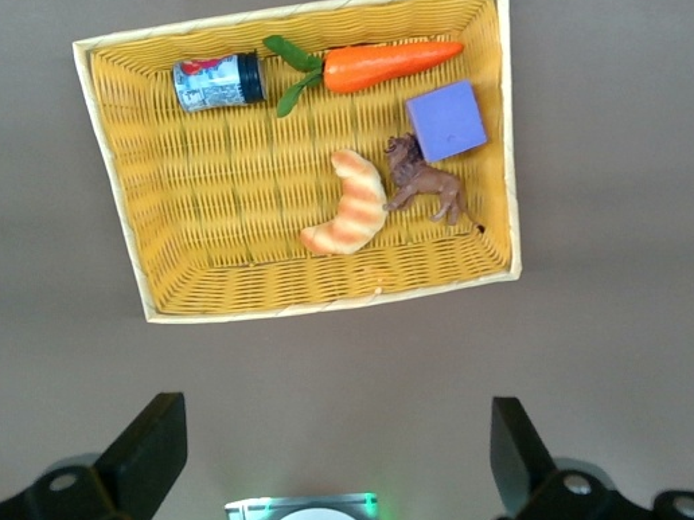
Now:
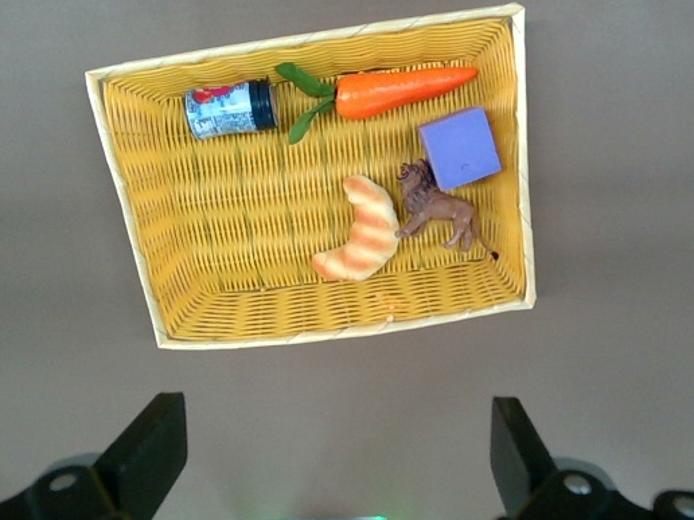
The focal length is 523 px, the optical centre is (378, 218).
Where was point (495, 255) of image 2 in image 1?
[481, 229]
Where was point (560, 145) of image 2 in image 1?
[544, 120]
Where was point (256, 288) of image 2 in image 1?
[245, 263]
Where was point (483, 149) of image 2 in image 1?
[469, 121]
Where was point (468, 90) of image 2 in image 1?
[454, 65]
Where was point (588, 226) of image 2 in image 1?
[572, 200]
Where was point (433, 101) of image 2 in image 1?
[420, 75]
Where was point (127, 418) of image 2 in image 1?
[115, 396]
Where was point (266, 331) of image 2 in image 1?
[256, 304]
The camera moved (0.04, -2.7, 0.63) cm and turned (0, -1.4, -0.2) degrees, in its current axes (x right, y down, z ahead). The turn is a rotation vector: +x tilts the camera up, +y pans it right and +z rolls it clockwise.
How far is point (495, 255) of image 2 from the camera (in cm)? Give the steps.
Same point in image 1: (481, 229)
Lens distortion: small
With the camera's turn undone = (481, 229) rotated by (0, 1.4, 0.2) degrees = (494, 229)
Parallax in y = 229 - 255 = -26 px
Pixels from centre = 229 - 218 = 11 px
Depth = (focal length * move down - pixels from centre * move ahead) / parallax = (523 * (-2.7) - 11 * 0.63) / (-26) = (-1412.1 - 6.93) / (-26) = -1419.03 / (-26) = 54.6 cm
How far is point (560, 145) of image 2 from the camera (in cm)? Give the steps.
Same point in image 1: (544, 120)
Lens distortion: small
With the camera's turn undone = (544, 120) rotated by (0, 1.4, 0.2) degrees = (559, 120)
Parallax in y = 120 - 145 = -25 px
Pixels from centre = 120 - 218 = -98 px
Depth = (focal length * move down - pixels from centre * move ahead) / parallax = (523 * (-2.7) - (-98) * 0.63) / (-25) = (-1412.1 - (-61.74)) / (-25) = -1350.36 / (-25) = 54.0 cm
